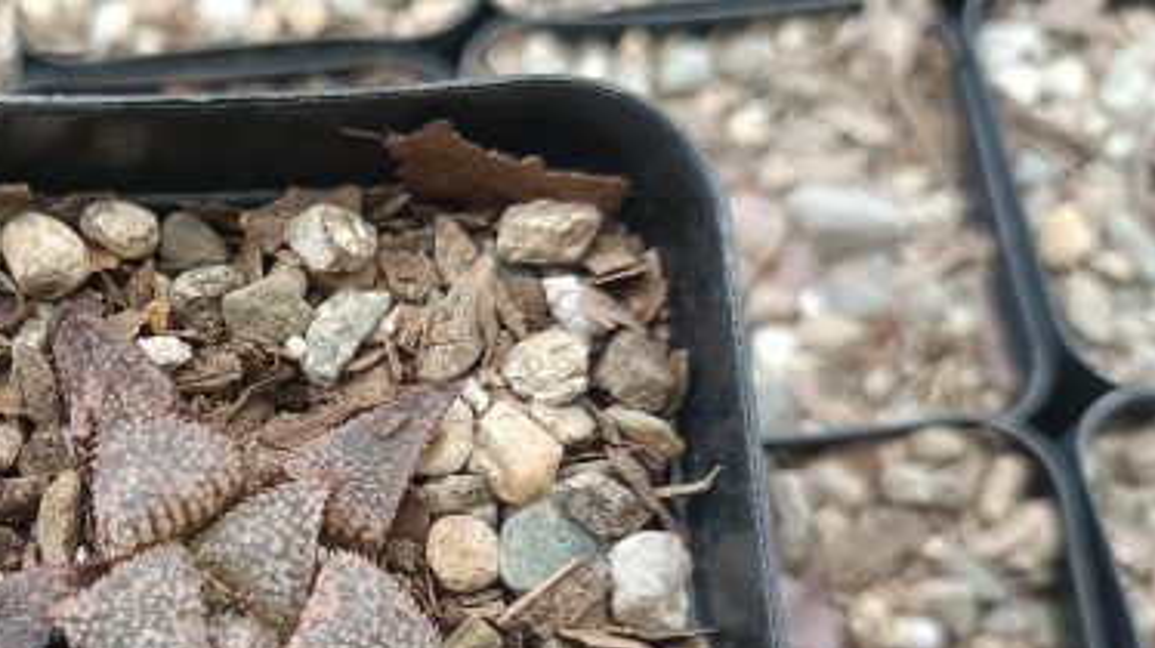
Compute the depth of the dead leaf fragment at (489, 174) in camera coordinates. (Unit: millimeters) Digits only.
182

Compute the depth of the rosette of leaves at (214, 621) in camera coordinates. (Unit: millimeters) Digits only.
165

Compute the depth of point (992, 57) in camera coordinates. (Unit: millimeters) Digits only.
227

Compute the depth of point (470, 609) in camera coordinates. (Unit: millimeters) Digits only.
174

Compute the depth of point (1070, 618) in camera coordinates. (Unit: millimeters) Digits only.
206

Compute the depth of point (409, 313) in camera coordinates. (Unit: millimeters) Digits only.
181

